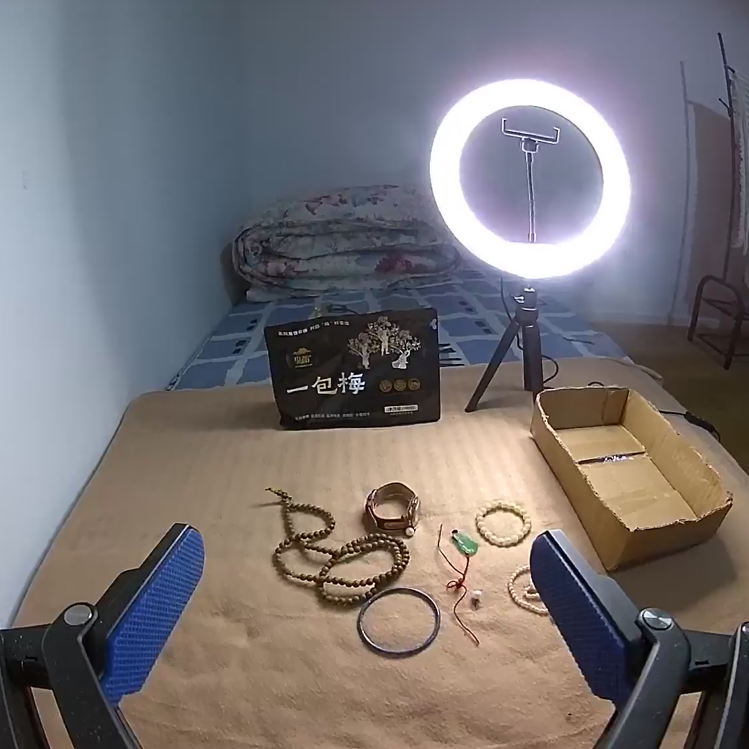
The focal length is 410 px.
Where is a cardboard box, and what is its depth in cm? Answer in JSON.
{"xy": [645, 495], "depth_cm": 40.0}
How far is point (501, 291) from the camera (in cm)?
119.7
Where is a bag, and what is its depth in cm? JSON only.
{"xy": [337, 370], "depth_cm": 56.9}
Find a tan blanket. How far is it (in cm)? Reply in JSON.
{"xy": [264, 680], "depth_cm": 27.8}
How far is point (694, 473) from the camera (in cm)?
36.6
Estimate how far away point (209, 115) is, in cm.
93.7
